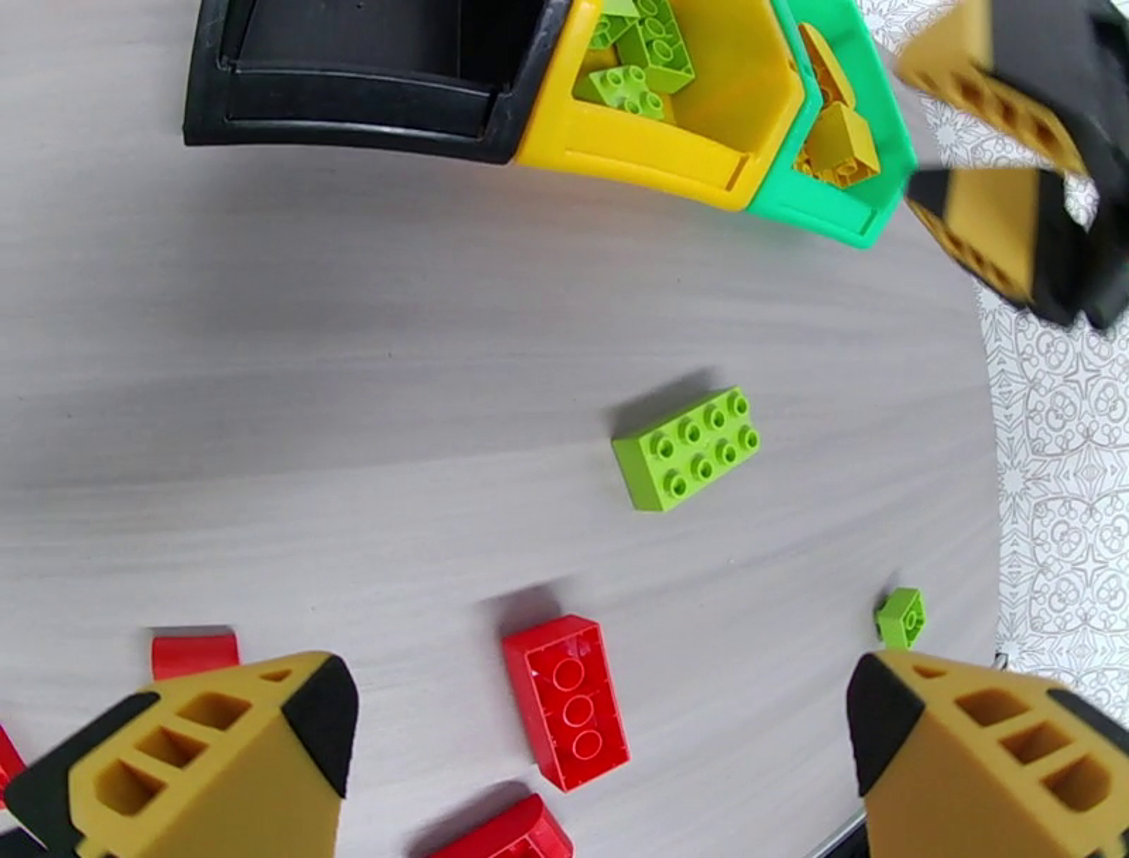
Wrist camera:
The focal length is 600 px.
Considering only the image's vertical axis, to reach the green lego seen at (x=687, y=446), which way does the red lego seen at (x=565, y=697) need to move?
Up.
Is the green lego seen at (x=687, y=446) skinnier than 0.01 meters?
No.
